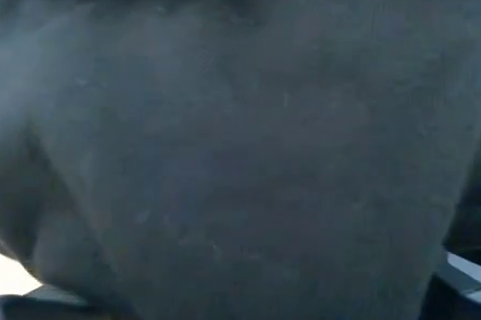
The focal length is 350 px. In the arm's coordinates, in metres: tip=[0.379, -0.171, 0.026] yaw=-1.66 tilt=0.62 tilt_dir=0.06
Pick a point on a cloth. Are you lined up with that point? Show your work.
Cloth: at (242, 163)
Spot straight below the gripper: (266, 227)
Error right in the image ≈ -0.002 m
Error up in the image ≈ 0.005 m
Image right, in the arm's axes = (cos(yaw), sin(yaw)) = (cos(-1.66), sin(-1.66)) = (-0.089, -0.996)
Image up, in the arm's axes = (-sin(yaw), cos(yaw)) = (0.996, -0.089)
Move = error right × image right + error up × image up = -0.002 × (-0.089, -0.996) + 0.005 × (0.996, -0.089) = (0.005, 0.002) m
Target = tip + move = (0.379, -0.171) + (0.005, 0.002) = (0.384, -0.169) m
Distance to move = √(0.005² + 0.002²) = 0.005 m
Lined up (within 0.02 m)? 0.005 < 0.02, so yes
